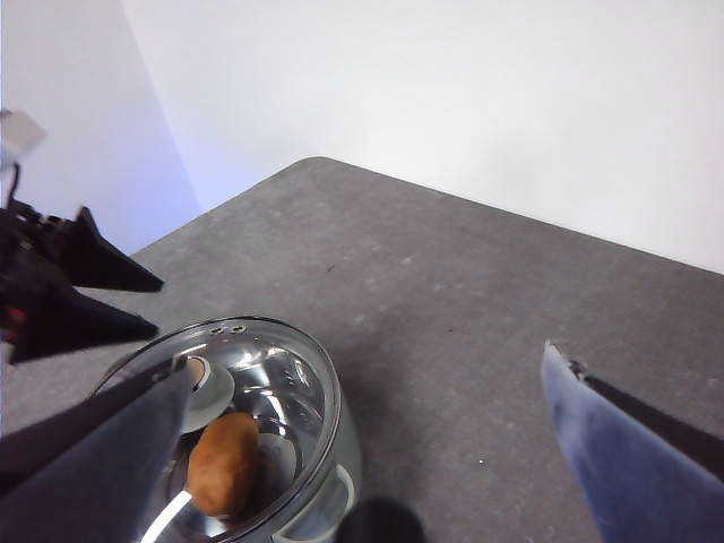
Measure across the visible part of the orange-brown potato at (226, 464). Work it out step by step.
Physical span ~ 5.7 cm
Endpoints: (189, 464), (256, 464)
Span in the image = 256 - 189 = 67 px
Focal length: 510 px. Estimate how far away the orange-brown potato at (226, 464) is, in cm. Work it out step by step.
Depth = focal length * physical span / span in the image = 510 * 5.7 / 67 = 43.4 cm
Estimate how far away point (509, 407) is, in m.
0.568
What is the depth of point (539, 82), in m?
0.721
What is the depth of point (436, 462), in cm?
52.8
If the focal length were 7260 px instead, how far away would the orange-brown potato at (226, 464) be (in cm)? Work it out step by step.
Depth = focal length * physical span / span in the image = 7260 * 5.7 / 67 = 617.6 cm
